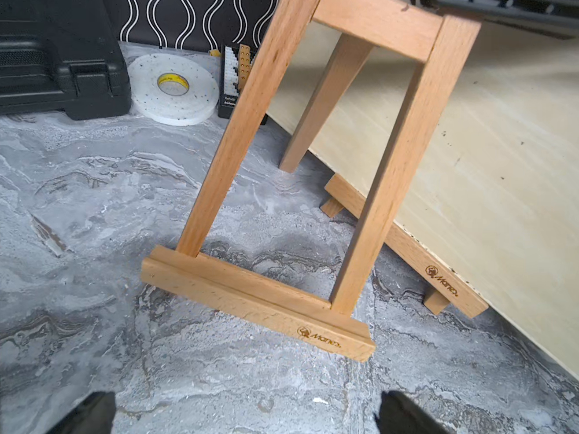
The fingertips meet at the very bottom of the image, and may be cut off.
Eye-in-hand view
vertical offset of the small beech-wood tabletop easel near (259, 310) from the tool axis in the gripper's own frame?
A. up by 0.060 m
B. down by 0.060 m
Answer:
B
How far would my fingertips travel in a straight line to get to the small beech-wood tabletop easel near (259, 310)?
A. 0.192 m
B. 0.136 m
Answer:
B
